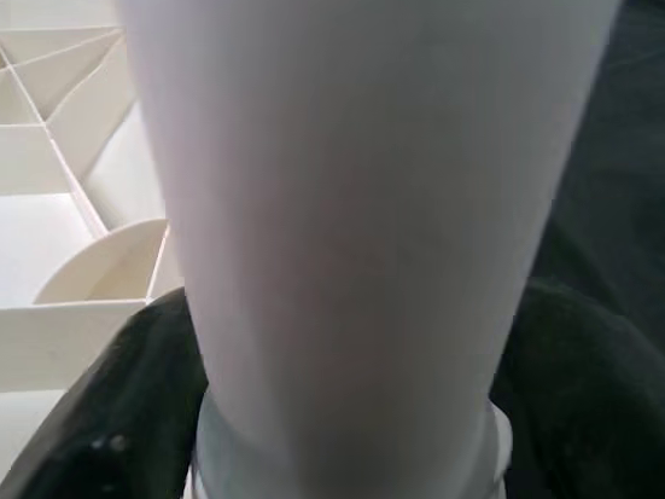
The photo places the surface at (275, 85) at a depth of 5 cm.
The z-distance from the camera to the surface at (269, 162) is 5 cm.
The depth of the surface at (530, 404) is 7 cm.
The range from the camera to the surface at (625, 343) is 6 cm.
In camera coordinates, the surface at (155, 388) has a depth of 6 cm.
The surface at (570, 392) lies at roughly 6 cm from the camera.
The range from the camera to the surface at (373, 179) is 5 cm.
